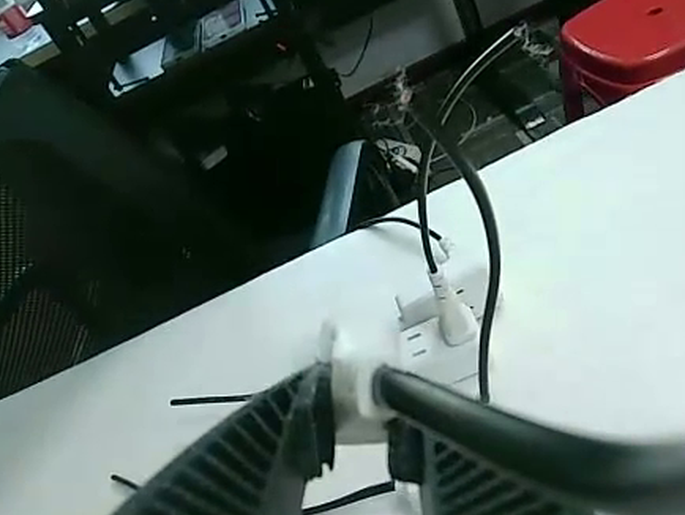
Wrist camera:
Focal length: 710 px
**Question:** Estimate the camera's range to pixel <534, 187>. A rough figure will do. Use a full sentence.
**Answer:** The z-distance from the camera to pixel <534, 187> is 415 millimeters.

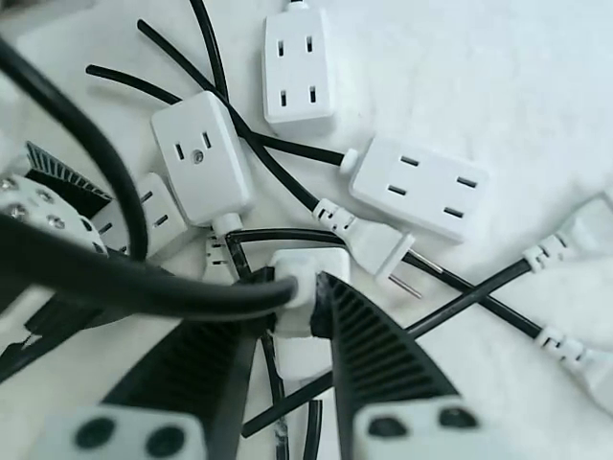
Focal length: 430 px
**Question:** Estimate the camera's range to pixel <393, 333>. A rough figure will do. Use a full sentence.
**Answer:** The z-distance from the camera to pixel <393, 333> is 104 millimeters.

